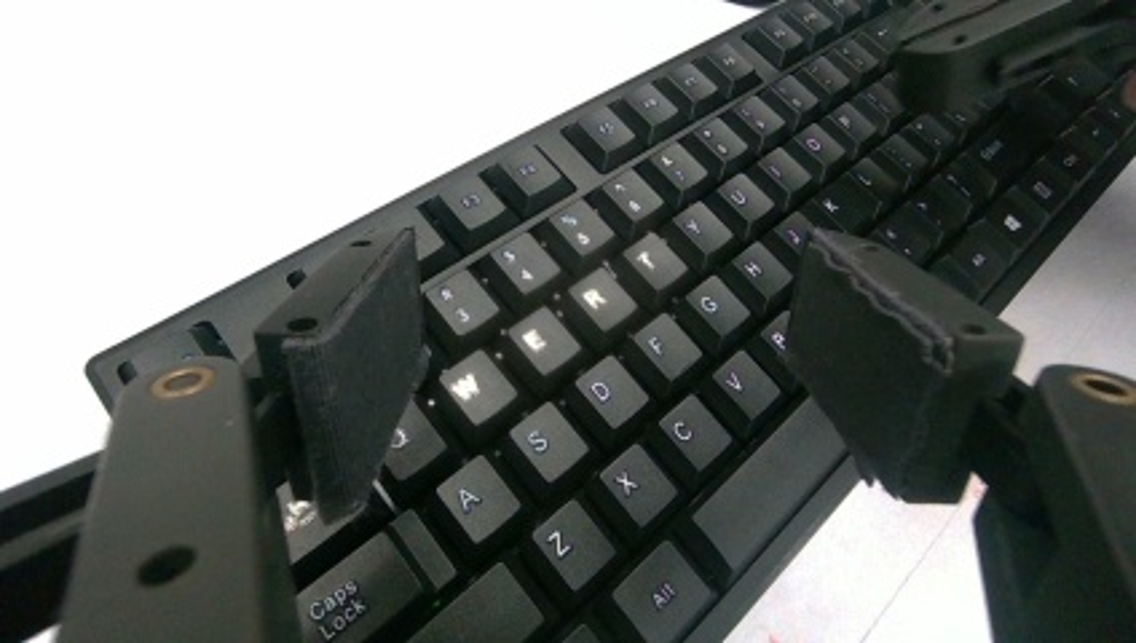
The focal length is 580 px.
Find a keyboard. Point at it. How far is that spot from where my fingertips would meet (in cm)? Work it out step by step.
Where the fingertips would meet: at (594, 296), depth: about 10.8 cm
Keyboard: at (617, 472), depth: about 12.5 cm
Forward = object depth - fingertip depth = 12.5 - 10.8 = 1.7 cm
Right of the fingertips: about 0.6 cm
Down from the fingertips: about 3.7 cm
Straight-line distance = sqrt(forward^2 + right^2 + down^2) = sqrt(1.7^2 + 0.6^2 + 3.7^2) = 4.1 cm
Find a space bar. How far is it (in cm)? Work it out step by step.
Pixel: (735, 523)
Edge pixels: (741, 469), (789, 516)
Size in pixels = sqrt((789 - 741)^2 + (516 - 469)^2) = 67 px
Actual size: about 1.5 cm
Distance = focal length * actual size / size in pixels = 580 * 1.5 / 67 = 13.0 cm
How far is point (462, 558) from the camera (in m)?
0.116
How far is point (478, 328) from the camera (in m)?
0.134
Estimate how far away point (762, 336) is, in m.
0.147
